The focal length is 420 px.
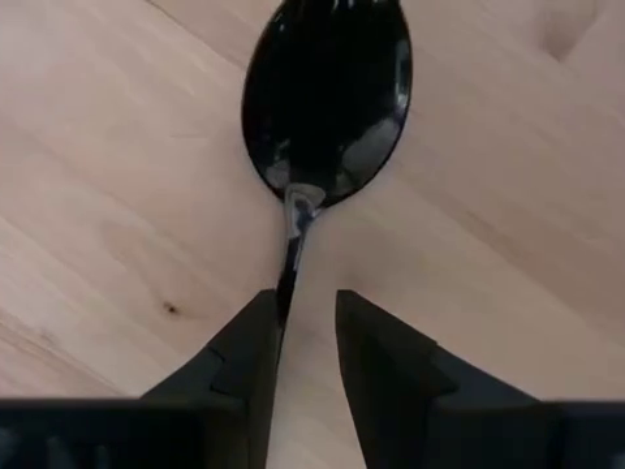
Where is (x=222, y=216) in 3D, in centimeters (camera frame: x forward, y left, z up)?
(10.6, 2.3, 0.5)

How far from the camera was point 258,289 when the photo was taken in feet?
0.36

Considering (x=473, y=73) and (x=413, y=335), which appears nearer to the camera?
(x=413, y=335)

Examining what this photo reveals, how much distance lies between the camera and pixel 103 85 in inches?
4.00

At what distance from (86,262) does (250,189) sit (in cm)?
4.9

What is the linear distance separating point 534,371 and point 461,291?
0.03 m

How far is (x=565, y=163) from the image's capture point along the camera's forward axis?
0.345 feet

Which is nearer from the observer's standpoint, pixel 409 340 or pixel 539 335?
pixel 409 340

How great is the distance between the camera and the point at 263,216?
106 millimetres

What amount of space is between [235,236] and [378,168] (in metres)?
0.04

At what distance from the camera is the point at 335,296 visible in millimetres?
109

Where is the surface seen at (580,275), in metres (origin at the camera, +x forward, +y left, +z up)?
(0.109, -0.066, -0.010)

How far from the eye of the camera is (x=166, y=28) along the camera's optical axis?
100 millimetres

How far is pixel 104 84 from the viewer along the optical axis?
102 mm

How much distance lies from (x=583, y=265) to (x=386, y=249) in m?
0.05

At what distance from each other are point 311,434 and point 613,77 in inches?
4.56

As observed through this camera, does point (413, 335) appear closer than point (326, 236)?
Yes

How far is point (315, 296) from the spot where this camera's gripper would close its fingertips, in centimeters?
0.3

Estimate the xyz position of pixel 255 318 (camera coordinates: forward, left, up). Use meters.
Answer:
(0.081, 0.011, -0.016)

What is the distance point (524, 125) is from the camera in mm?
104

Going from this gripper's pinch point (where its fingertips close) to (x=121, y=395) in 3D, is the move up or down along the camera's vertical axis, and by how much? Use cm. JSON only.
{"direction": "down", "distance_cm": 2.7}

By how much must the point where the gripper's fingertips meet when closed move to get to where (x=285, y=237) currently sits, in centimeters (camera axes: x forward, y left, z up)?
(-0.3, 0.8, 1.7)

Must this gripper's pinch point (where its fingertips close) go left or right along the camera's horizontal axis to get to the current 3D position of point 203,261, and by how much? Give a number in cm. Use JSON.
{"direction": "left", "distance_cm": 3.0}

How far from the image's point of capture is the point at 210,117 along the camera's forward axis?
10.3 cm

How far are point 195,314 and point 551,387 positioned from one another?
0.09 metres
